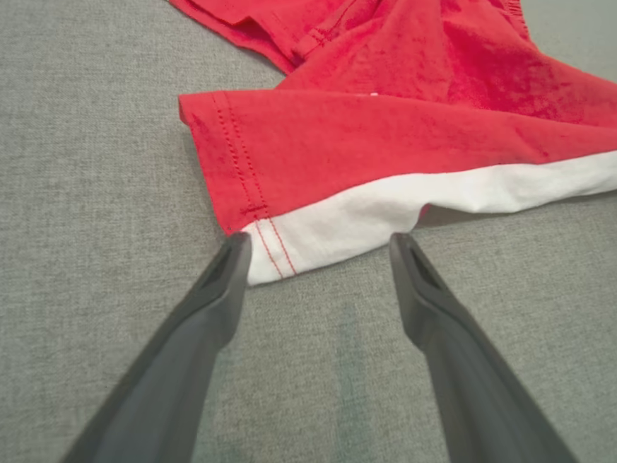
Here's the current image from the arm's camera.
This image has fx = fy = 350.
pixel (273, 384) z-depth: 124 millimetres
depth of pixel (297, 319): 134 millimetres
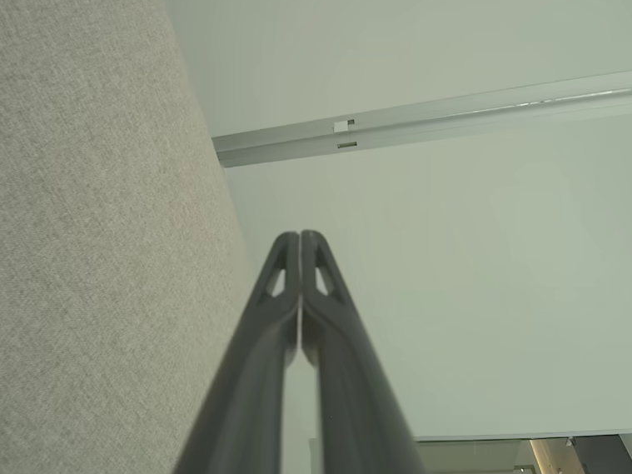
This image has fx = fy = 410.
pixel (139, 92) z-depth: 253 millimetres
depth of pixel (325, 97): 670 millimetres
